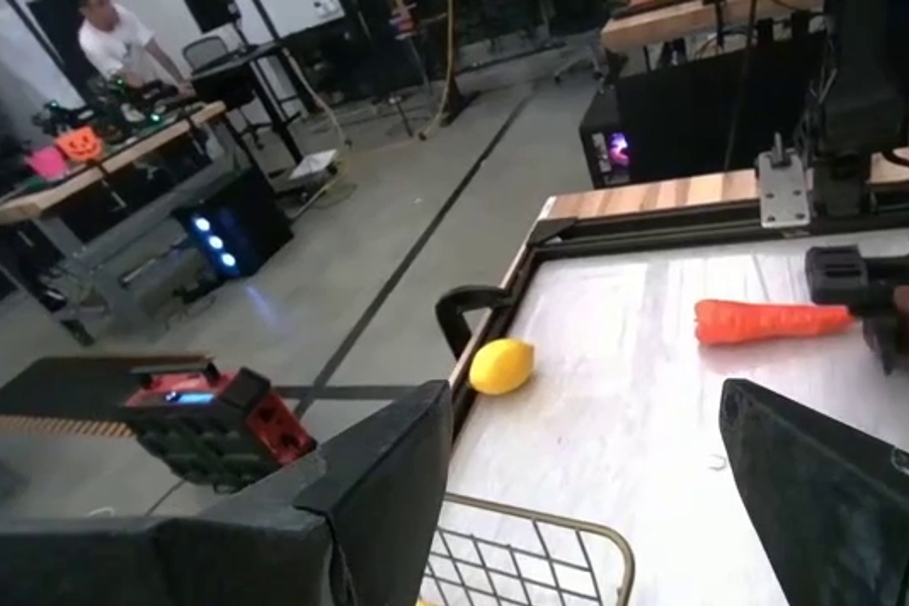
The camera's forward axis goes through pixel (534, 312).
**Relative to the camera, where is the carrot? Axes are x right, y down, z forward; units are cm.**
17.8, 1.0, 50.1

